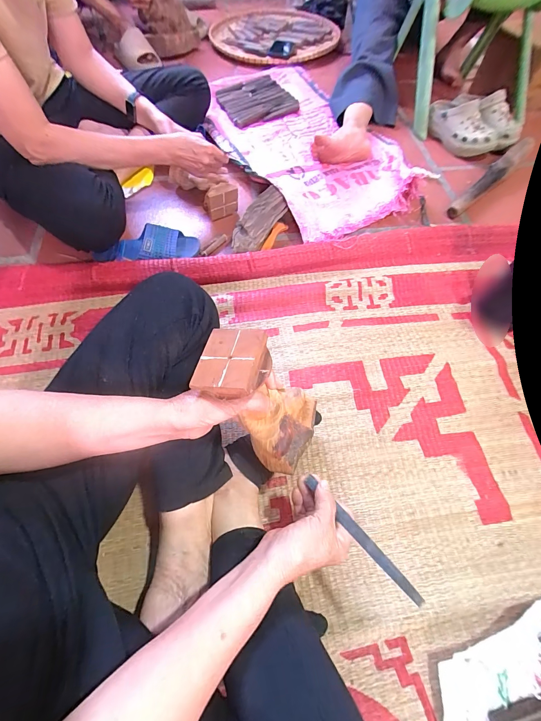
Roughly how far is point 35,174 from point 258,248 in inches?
17.32

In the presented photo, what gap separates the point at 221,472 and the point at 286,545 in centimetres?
13.5

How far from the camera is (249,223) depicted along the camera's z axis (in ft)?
2.152

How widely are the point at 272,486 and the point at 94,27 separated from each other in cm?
162.0

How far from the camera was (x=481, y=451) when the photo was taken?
0.500 m

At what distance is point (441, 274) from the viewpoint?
64.8 centimetres

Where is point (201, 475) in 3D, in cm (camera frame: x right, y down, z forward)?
(-8.7, 14.5, 38.9)

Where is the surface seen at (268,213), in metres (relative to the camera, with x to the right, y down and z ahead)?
(-0.004, -0.326, 0.684)

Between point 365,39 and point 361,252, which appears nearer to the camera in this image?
point 361,252

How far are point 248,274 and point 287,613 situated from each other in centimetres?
54.9

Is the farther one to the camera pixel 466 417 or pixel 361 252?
pixel 361 252

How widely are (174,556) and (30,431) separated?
220 mm

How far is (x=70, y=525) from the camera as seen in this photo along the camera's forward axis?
33.3 cm

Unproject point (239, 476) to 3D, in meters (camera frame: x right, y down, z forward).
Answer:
(-0.043, 0.160, 0.427)

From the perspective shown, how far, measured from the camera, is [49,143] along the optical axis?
555mm

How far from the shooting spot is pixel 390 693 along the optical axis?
36.8 cm

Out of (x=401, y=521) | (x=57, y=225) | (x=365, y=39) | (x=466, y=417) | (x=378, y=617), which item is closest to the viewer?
(x=378, y=617)

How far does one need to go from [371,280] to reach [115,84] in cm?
73.3

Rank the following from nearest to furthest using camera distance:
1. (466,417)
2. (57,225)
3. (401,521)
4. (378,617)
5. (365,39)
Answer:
(378,617)
(401,521)
(466,417)
(57,225)
(365,39)

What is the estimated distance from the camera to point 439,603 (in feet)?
1.310

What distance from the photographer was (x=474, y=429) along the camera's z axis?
1.700 ft

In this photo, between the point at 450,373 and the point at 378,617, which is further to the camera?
the point at 450,373

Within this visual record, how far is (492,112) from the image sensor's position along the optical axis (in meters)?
0.820
